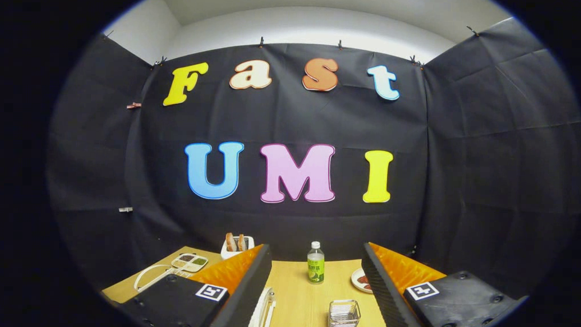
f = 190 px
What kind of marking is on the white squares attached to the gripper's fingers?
Black-and-white square code markers
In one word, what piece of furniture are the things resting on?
Table
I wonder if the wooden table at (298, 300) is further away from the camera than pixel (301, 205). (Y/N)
N.
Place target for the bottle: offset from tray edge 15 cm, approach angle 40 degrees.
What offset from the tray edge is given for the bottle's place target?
The offset from the tray edge is 15 cm.
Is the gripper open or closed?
It is open.
